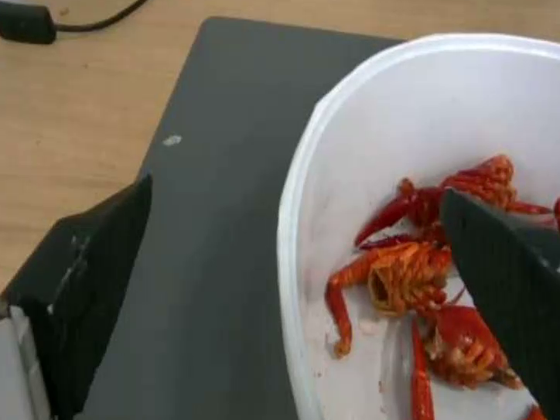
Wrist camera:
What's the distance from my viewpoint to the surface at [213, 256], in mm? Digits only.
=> 239
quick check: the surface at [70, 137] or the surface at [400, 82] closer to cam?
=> surface at [400, 82]
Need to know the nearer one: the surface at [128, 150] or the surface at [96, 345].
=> surface at [96, 345]
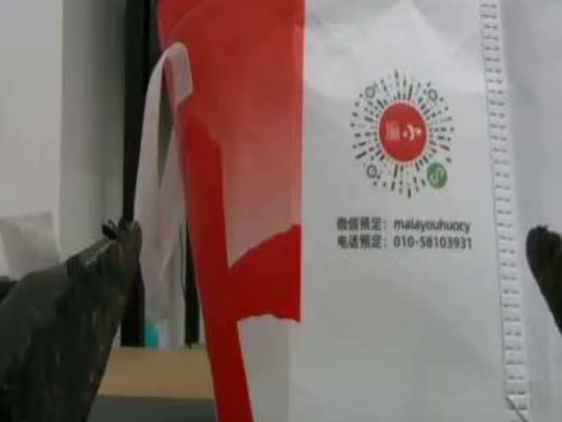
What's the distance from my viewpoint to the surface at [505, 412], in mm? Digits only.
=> 180
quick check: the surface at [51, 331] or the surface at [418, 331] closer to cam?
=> surface at [51, 331]
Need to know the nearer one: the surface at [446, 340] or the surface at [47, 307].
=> surface at [47, 307]
